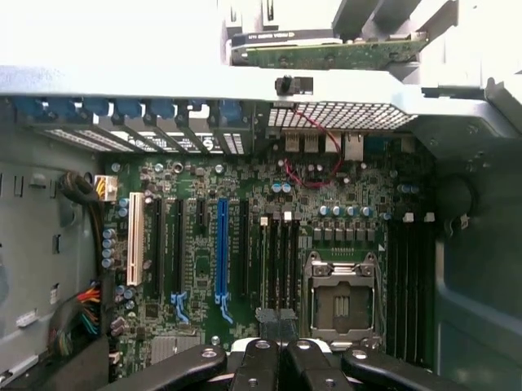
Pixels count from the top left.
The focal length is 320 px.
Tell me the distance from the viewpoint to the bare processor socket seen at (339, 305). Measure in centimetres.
30.9 centimetres

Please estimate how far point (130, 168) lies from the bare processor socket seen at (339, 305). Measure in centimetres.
24.2 centimetres

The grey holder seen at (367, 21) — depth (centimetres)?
33.0 centimetres

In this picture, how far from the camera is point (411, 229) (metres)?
0.313 metres

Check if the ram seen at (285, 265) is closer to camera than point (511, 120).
no

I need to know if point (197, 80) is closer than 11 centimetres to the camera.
no

